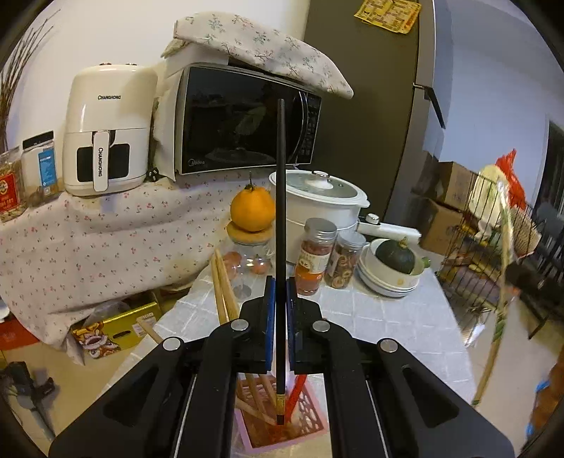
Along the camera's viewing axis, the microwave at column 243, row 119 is 46.2 cm out.
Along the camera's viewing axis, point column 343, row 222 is 43.8 cm out.
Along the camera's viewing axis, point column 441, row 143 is 100.2 cm out.
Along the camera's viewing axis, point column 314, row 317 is 8.4 cm out.
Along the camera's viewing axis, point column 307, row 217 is 42.6 cm out.
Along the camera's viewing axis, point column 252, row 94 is 44.0 cm out.
